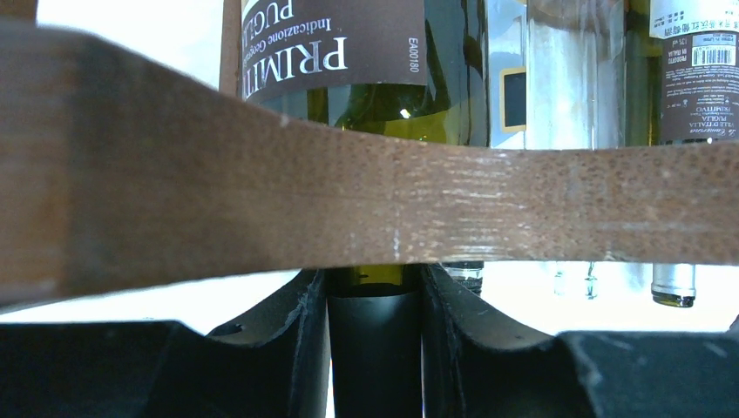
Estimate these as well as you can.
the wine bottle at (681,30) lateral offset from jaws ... Right by 226 mm.
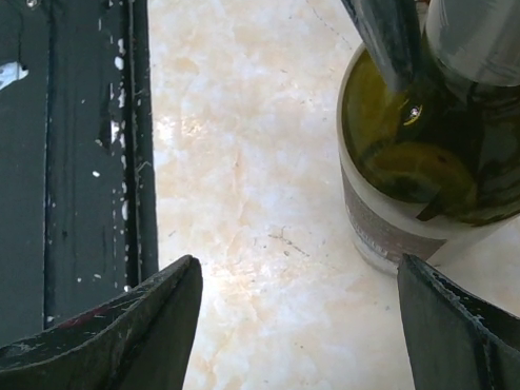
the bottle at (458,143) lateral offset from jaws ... Right by 43 mm.
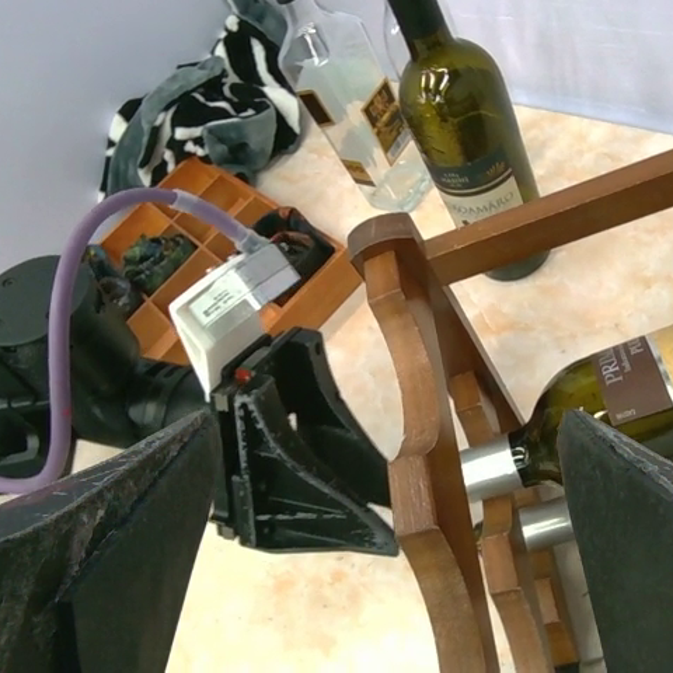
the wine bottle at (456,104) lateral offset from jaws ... Right by 39 mm.
